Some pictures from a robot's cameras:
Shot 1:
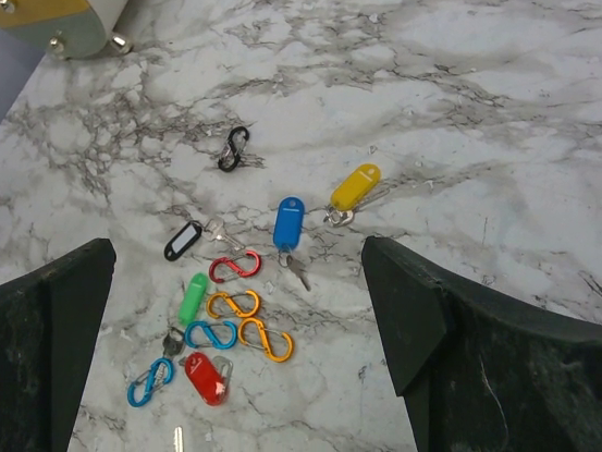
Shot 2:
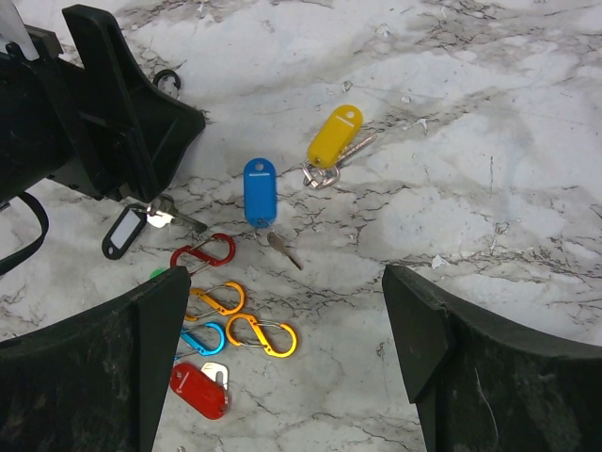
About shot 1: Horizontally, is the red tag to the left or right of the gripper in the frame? left
